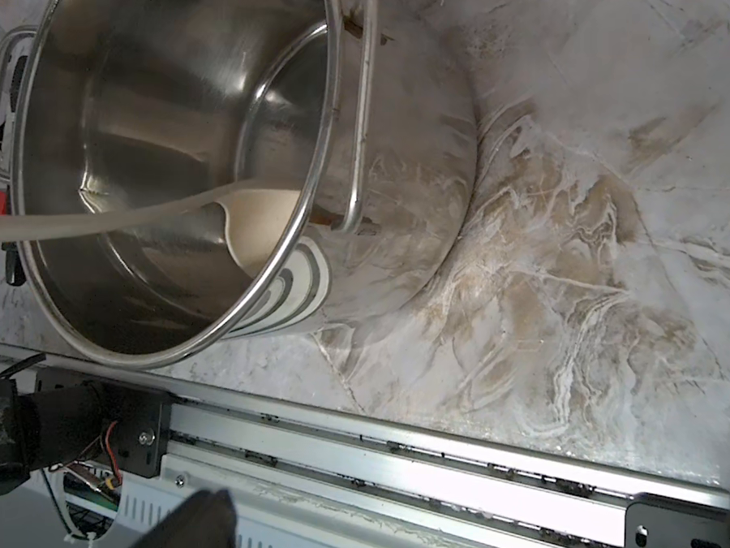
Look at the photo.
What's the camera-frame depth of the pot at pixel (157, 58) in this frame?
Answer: 44.2 cm
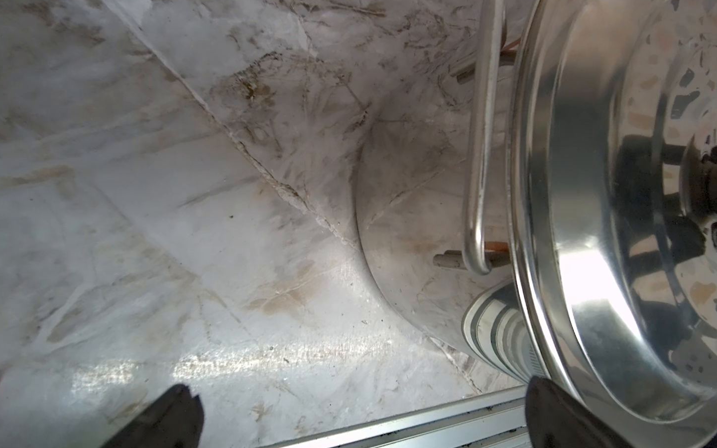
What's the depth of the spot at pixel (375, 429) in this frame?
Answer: 29.4 cm
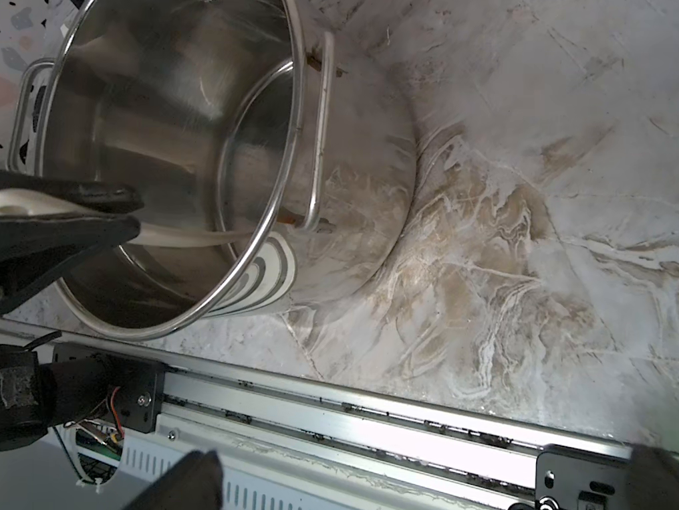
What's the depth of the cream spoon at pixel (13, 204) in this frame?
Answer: 19.7 cm
